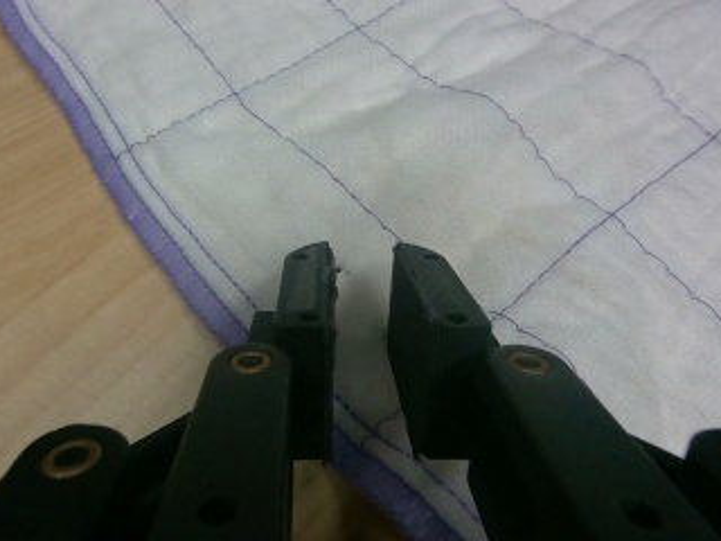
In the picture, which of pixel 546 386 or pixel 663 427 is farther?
pixel 663 427

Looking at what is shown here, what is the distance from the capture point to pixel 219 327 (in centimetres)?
10.7

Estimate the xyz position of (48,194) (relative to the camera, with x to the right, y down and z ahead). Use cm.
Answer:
(-8.1, -2.0, 11.9)

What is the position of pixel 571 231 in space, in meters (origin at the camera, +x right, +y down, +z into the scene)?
(0.053, -0.010, 0.130)

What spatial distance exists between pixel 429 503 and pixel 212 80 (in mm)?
124

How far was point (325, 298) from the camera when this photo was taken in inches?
3.13

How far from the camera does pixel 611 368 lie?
0.115m

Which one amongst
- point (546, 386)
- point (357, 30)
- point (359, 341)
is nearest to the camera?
point (546, 386)

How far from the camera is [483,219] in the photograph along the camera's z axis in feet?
0.423

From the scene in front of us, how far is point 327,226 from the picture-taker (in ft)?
0.402

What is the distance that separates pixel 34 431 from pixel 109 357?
2.0 centimetres

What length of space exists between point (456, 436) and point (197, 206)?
0.082 meters

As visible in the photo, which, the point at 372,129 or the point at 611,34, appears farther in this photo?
the point at 611,34

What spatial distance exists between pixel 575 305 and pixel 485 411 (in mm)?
63

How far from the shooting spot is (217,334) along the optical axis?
0.350ft

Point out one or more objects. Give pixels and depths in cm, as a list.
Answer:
- cloth (469, 145): 13.5 cm
- hem (79, 129): 12.9 cm

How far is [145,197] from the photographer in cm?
12.1

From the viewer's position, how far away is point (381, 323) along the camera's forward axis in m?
0.101
